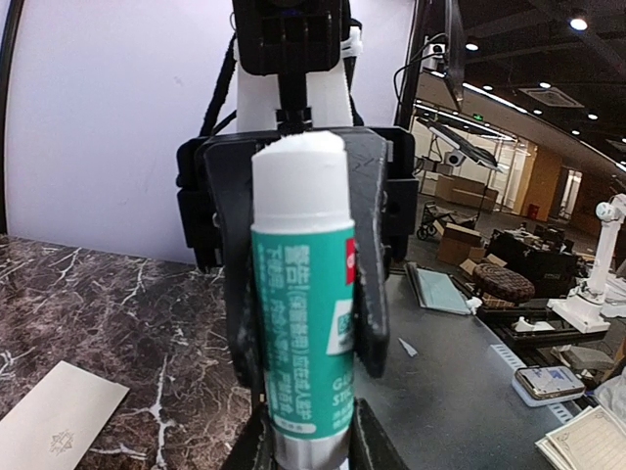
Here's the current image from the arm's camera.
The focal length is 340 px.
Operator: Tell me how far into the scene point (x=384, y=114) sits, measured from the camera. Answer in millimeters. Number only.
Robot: 732
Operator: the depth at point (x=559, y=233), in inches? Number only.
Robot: 115
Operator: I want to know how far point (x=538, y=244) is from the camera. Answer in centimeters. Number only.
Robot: 293
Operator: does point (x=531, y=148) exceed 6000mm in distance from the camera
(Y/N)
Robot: N
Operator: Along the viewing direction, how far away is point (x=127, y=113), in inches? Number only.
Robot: 26
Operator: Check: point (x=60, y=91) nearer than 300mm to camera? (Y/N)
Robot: N
